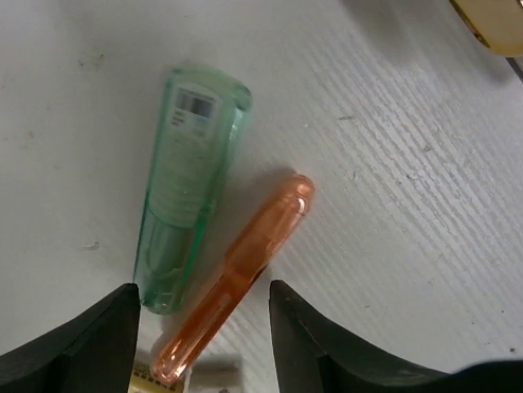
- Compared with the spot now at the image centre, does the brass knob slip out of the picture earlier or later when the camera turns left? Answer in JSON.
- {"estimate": "earlier"}
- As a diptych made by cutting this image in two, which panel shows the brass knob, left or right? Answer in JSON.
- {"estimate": "right"}
